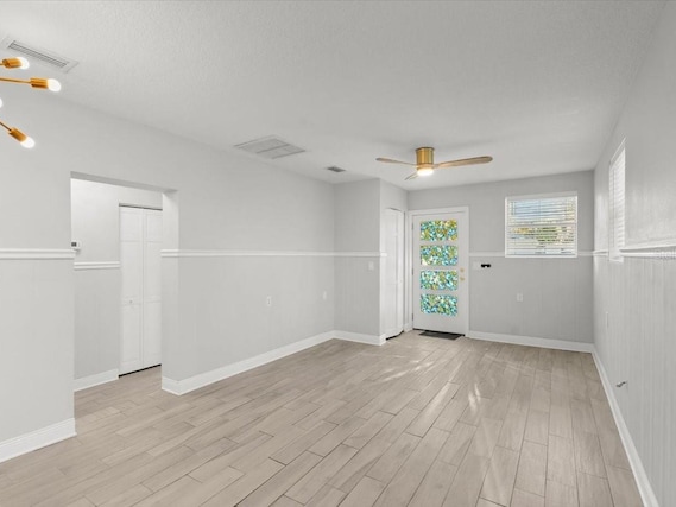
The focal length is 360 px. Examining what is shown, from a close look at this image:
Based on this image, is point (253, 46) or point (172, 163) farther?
point (172, 163)

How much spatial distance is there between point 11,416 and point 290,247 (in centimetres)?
339

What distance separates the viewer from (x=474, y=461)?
2.49m

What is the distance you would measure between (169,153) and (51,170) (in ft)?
3.48

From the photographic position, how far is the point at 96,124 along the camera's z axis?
3.04m

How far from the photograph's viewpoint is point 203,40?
206 cm

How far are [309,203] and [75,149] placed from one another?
3.18m

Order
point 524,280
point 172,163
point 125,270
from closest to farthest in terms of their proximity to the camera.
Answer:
1. point 172,163
2. point 125,270
3. point 524,280

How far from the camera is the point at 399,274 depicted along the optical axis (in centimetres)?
640

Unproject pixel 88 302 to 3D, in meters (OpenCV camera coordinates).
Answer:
(-2.77, 0.54, 3.94)

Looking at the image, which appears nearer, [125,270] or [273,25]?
[273,25]

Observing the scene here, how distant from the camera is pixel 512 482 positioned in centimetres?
226

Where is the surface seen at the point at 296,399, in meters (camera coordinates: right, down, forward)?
(-0.41, 1.44, 3.52)

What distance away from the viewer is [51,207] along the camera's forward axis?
2.77 metres

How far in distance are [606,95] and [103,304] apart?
5.23m

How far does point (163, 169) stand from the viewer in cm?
356

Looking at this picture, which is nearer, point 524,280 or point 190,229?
point 190,229

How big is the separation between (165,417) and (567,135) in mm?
4712

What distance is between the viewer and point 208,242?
13.2 feet

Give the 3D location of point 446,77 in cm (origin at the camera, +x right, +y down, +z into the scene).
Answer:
(75, -122, 249)

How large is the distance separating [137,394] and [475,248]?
521cm

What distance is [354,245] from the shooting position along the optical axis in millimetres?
5945

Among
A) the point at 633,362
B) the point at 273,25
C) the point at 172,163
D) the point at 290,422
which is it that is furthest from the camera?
the point at 172,163
